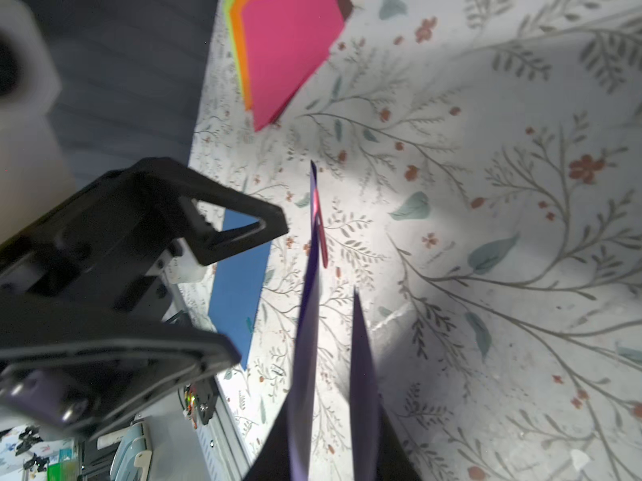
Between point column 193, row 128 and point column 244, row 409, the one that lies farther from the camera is point column 193, row 128.
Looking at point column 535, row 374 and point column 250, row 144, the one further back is point column 250, row 144.
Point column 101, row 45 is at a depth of 50.0 cm.
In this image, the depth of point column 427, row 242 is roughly 18.7 cm.
